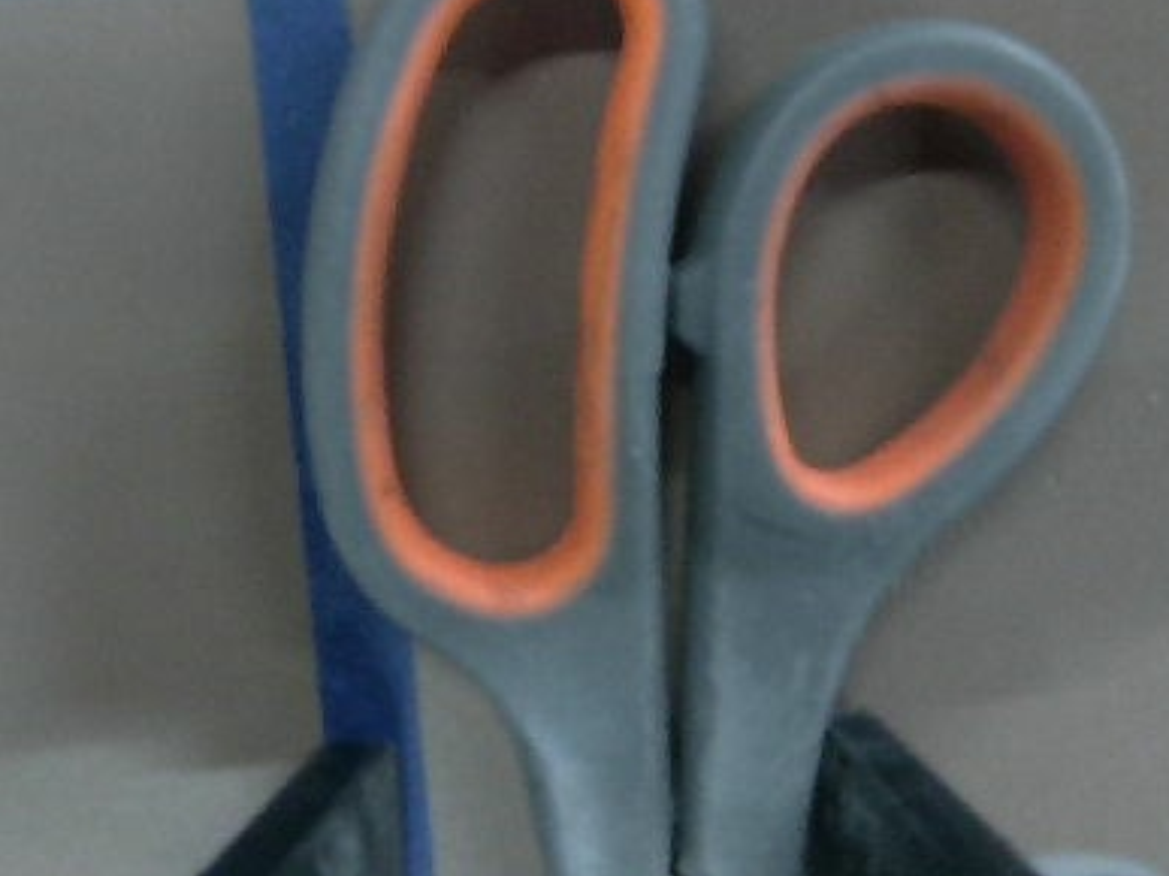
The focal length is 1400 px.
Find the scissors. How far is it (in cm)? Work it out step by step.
Position in the image: (672, 817)
Endpoints: (309, 263), (903, 568)
Size in the image = sqrt((903 - 309)^2 + (568 - 263)^2) = 668 px
Real size ≈ 6.3 cm
Distance = focal length * real size / size in the image = 1400 * 6.3 / 668 = 13.2 cm
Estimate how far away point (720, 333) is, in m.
0.131
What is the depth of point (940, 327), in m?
0.146
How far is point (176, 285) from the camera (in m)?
0.141
